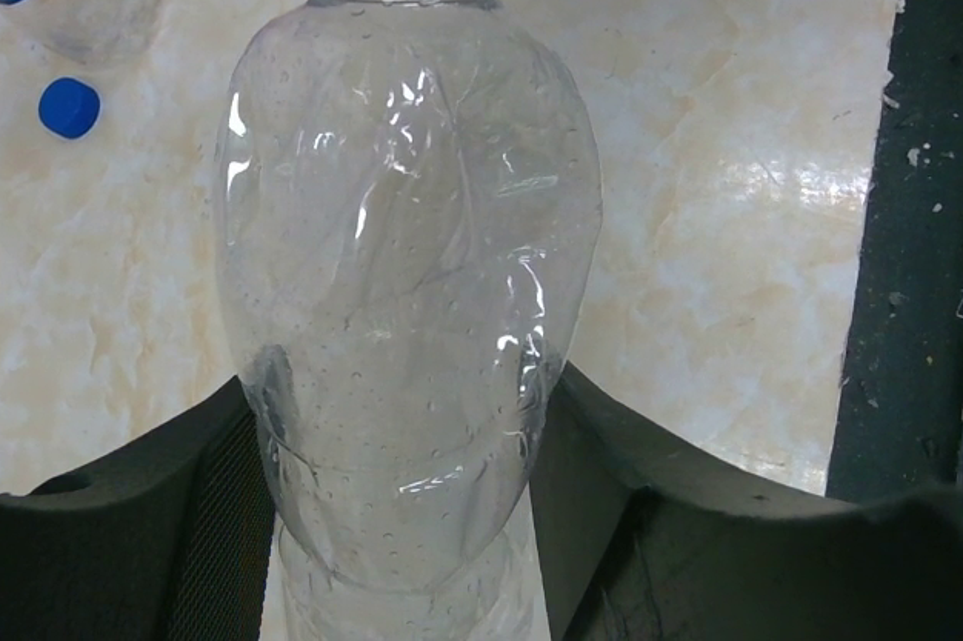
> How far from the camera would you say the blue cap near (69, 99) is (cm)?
Roughly 34.0 cm from the viewpoint.
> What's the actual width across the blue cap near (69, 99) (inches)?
Looks like 1.1 in.
